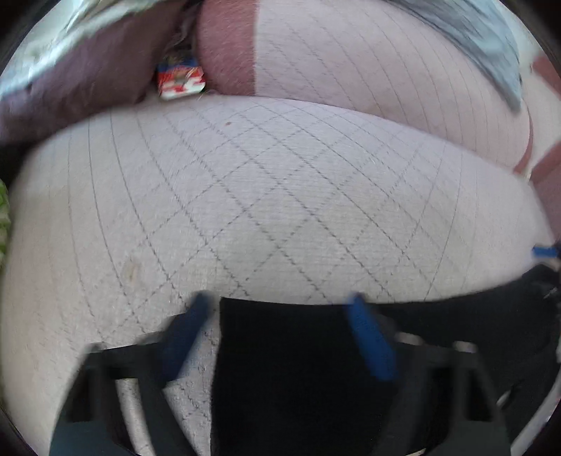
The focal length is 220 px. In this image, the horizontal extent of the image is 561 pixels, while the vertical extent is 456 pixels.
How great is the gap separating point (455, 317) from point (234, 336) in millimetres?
148

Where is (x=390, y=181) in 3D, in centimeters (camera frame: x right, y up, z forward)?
(9.4, 4.5, 16.1)

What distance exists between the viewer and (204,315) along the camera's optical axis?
9.0cm

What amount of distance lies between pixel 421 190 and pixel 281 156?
129mm

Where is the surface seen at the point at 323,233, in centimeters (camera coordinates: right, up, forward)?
(2.7, 0.1, 13.1)

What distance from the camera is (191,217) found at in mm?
127

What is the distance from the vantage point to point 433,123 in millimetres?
252

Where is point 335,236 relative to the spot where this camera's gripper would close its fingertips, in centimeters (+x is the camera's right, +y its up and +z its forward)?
(3.5, 3.4, 0.0)

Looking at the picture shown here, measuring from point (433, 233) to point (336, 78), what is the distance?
230 millimetres

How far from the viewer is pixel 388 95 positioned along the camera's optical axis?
0.767 ft

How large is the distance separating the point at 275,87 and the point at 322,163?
170mm

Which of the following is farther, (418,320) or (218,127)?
(218,127)

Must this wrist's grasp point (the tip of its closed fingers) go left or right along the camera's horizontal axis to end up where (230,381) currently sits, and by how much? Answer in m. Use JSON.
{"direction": "left", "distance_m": 0.023}

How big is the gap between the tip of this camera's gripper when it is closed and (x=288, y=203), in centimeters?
5.6

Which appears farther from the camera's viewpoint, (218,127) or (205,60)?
(205,60)

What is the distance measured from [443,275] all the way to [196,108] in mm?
273

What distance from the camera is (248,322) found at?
0.098 metres

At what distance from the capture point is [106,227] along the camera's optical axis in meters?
0.117

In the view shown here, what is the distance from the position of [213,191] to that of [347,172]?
0.102 meters

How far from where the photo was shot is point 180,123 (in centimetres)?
17.2

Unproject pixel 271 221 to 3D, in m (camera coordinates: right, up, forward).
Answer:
(-0.005, 0.009, 0.131)

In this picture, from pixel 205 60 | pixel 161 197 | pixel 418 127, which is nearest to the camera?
pixel 161 197

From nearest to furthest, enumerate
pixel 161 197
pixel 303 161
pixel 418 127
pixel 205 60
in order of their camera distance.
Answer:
pixel 161 197
pixel 303 161
pixel 205 60
pixel 418 127

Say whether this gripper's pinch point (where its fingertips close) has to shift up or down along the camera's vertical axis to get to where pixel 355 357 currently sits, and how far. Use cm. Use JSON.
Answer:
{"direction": "down", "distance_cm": 2.9}

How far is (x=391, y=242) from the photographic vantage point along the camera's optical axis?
0.437 ft

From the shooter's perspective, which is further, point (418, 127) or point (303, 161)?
point (418, 127)

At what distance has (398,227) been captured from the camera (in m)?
0.140
